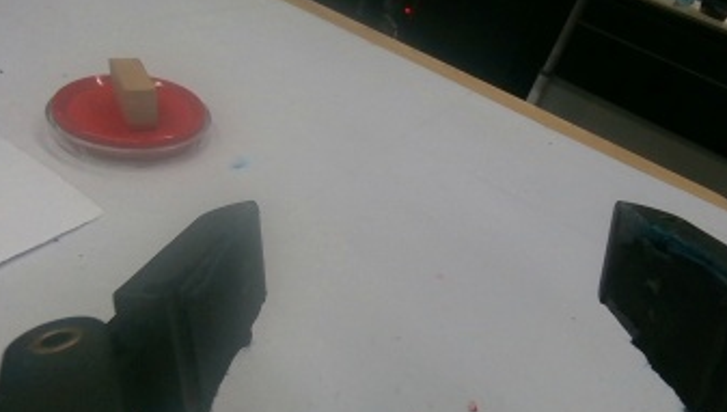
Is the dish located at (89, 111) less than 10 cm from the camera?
No.
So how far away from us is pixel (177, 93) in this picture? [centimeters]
Maybe 29.3 cm.
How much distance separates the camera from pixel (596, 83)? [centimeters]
Roughly 157.5 cm from the viewpoint.
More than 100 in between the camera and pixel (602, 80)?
No.
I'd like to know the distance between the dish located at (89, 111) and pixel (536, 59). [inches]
The distance is about 65.7 in.
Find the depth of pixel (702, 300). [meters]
It's about 0.068 m away.
